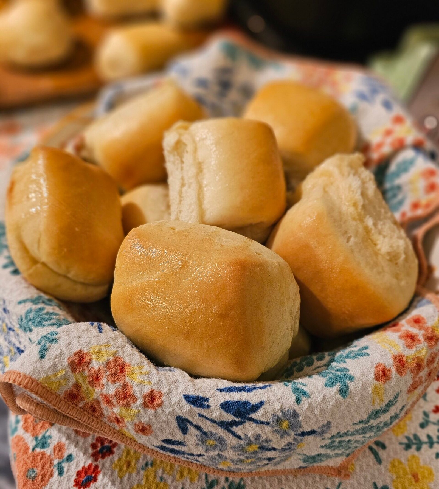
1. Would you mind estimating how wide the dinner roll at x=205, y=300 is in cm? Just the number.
7.3
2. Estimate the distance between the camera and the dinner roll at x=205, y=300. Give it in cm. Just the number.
24.4
